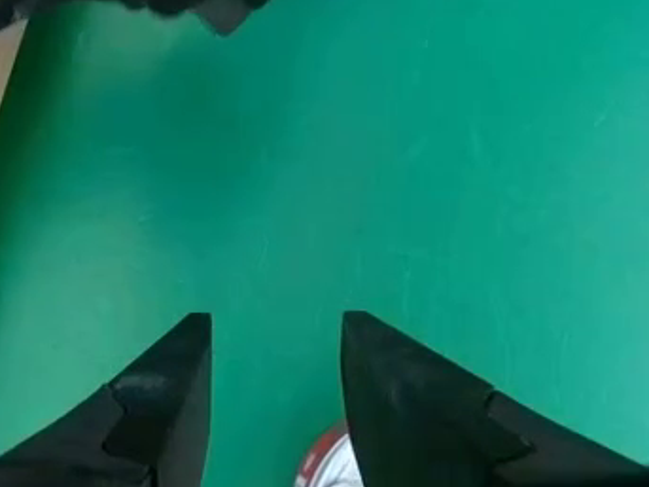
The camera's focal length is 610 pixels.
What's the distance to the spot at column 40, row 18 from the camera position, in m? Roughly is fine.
0.26

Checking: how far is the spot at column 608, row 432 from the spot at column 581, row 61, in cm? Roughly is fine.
17

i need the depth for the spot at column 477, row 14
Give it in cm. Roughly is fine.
31

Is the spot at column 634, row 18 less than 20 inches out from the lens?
yes

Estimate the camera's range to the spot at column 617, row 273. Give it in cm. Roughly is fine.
29

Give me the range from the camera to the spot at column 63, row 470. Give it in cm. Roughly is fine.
3

